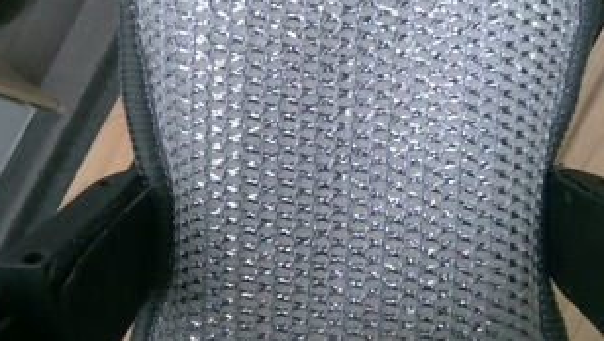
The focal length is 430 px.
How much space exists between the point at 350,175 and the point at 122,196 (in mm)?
41

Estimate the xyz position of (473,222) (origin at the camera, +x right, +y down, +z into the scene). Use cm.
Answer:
(3.2, 1.0, 7.9)

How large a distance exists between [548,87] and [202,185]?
0.218 ft

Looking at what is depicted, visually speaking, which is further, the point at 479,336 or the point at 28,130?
the point at 28,130

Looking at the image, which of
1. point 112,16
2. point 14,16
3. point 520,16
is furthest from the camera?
point 14,16

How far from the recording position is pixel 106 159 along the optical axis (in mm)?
373

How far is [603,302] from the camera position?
0.248 ft

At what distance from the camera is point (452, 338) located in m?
0.080

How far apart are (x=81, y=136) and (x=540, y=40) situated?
4.265 feet

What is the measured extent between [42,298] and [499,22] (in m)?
0.085

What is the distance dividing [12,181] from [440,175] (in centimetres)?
147.2

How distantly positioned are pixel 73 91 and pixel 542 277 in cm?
137.3

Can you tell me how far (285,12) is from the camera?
0.075 metres

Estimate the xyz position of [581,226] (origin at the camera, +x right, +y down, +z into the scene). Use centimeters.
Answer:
(5.1, 1.0, 7.8)

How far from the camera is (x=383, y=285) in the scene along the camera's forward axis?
0.080 meters

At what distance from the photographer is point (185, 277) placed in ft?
0.267

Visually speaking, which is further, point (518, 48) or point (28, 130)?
point (28, 130)

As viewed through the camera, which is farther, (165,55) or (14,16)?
(14,16)

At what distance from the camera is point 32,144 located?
1.248 meters

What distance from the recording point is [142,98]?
0.078 m

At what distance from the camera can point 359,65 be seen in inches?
3.02

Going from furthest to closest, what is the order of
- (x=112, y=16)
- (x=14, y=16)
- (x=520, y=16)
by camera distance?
(x=14, y=16)
(x=112, y=16)
(x=520, y=16)

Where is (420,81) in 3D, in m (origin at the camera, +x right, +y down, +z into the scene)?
(0.022, -0.016, 0.078)
